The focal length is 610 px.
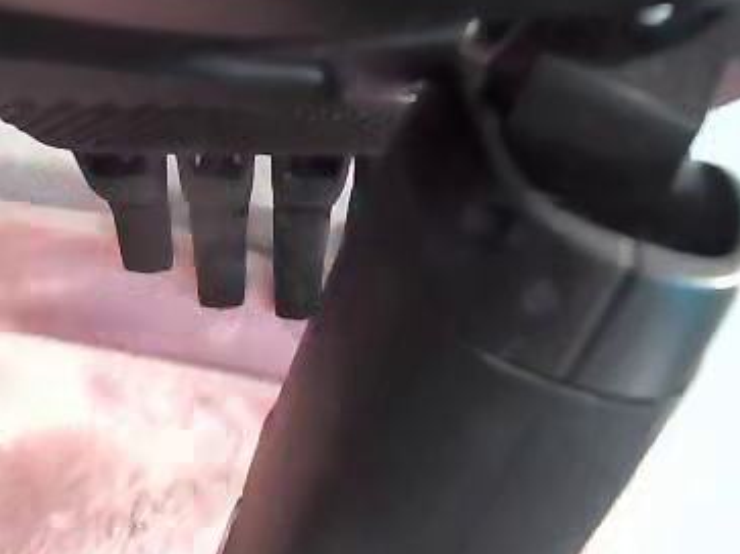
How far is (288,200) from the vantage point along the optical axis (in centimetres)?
13.4

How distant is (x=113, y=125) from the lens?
0.073 metres

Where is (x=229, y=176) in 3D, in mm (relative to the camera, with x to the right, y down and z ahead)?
(-29, -21, 127)

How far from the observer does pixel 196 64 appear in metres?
0.054

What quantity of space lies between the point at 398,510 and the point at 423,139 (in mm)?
34

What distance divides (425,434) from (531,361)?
1.2 centimetres

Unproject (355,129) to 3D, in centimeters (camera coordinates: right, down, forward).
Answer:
(-0.2, -1.8, 7.6)

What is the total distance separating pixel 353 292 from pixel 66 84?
0.033 meters

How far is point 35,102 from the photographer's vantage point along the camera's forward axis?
2.39 inches

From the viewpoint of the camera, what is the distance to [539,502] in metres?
0.055

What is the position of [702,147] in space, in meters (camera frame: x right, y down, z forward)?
(0.092, -0.036, 0.191)

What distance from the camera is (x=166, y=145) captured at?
0.269 ft

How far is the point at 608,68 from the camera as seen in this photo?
51mm

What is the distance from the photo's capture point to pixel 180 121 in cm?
7.5

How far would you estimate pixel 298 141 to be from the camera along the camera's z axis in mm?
80

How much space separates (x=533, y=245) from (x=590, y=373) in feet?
0.037
